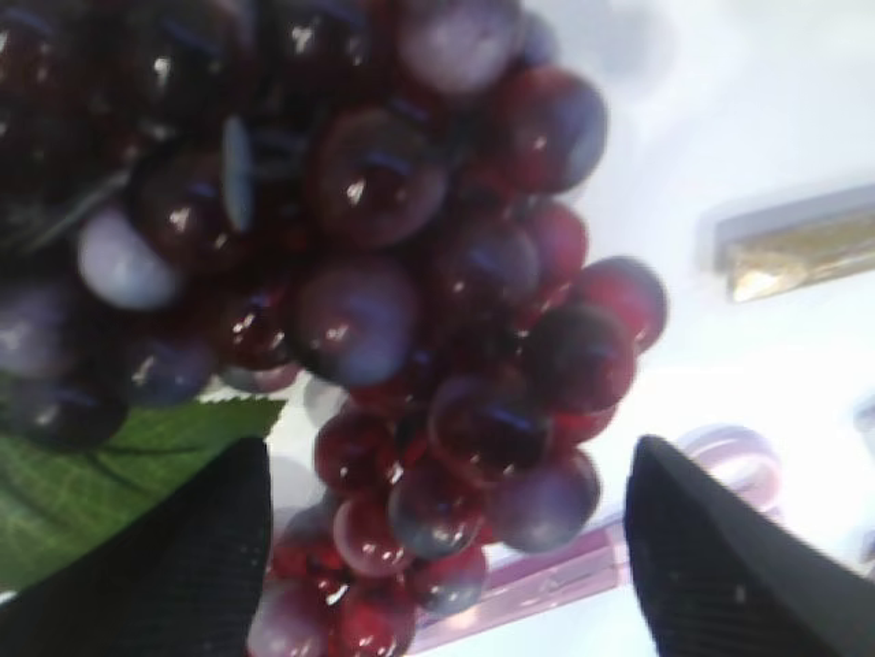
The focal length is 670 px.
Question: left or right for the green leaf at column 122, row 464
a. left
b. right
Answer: a. left

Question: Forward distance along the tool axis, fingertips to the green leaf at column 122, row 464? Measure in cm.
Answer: 0.8 cm

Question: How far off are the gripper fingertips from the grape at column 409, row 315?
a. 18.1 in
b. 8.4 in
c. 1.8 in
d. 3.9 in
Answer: c. 1.8 in

